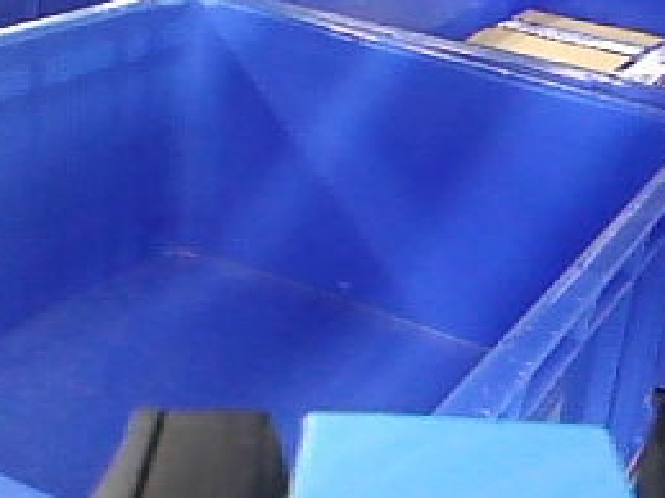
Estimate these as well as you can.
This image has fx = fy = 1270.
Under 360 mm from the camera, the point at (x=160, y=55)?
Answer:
nope
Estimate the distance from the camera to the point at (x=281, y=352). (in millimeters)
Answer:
It's about 674 mm away.
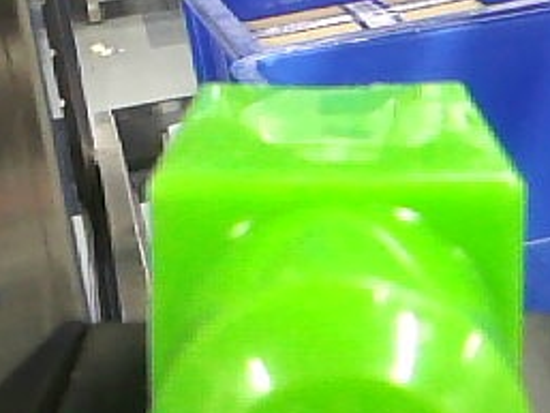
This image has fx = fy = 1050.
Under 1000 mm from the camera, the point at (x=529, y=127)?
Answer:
yep
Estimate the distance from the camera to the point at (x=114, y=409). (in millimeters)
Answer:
It's about 102 mm away.
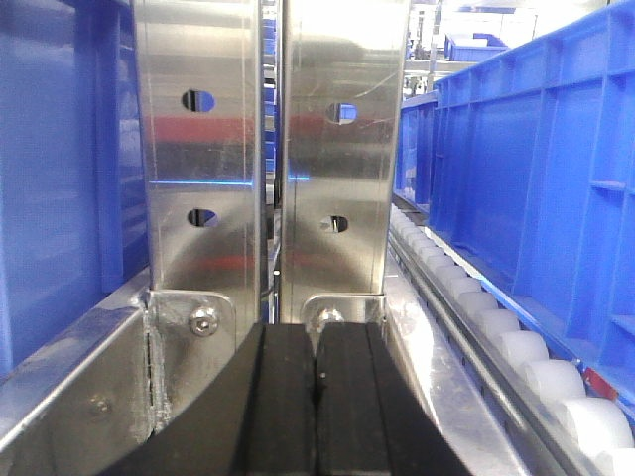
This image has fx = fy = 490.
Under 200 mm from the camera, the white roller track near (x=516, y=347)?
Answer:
nope
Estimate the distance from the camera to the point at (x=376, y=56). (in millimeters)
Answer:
It's about 192 mm away.
